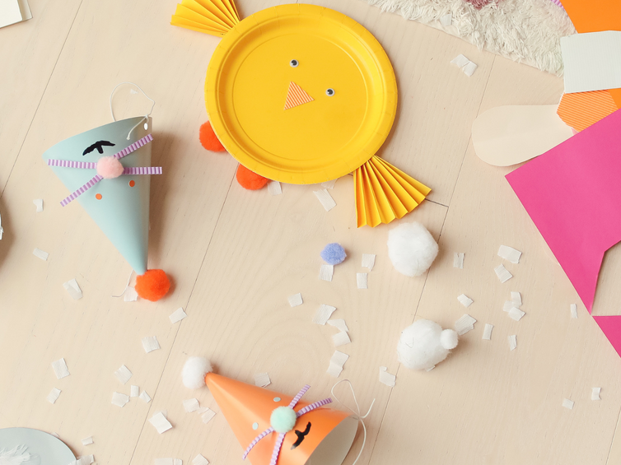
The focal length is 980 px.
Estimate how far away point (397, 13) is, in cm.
92.7
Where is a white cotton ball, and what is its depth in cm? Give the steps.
Position in the image: (411, 248)
Edge pixels: (403, 222), (419, 274)
Size in pixels = sqrt((419 - 403)**2 + (274 - 222)**2) = 54 px
True size ~ 4.9 cm
Depth = focal length * true size / size in pixels = 980 * 4.9 / 54 = 88.9 cm
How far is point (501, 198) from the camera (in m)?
0.915
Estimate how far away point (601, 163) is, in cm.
89.9
